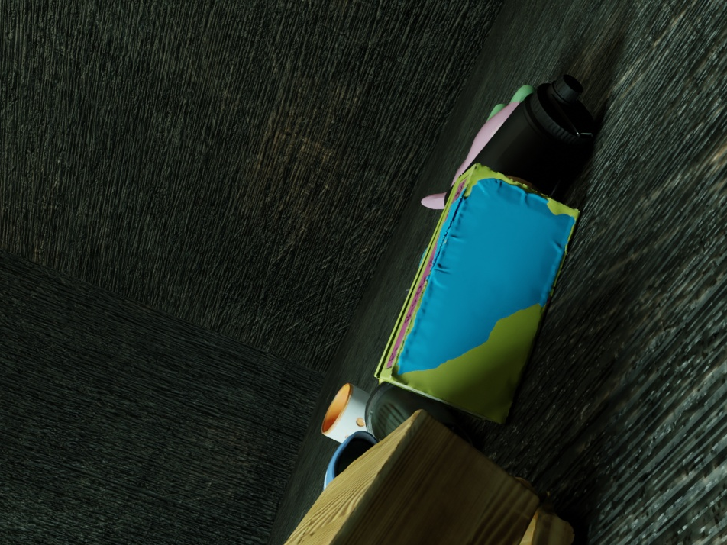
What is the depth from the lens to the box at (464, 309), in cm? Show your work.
Edges: (520, 181), (439, 402)
Real span parallel to the image plane ~ 22.4 cm
Span in the image = sqrt((520 - 439)**2 + (402 - 181)**2) = 235 px
Focal length ~ 700 px
Depth = focal length * real span / span in the image = 700 * 22.4 / 235 = 66.7 cm
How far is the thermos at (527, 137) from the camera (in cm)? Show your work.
Edges: (573, 76), (507, 176)
Real span parallel to the image plane ~ 13.2 cm
Span in the image = sqrt((573 - 507)**2 + (176 - 76)**2) = 120 px
Depth = focal length * real span / span in the image = 700 * 13.2 / 120 = 77.0 cm
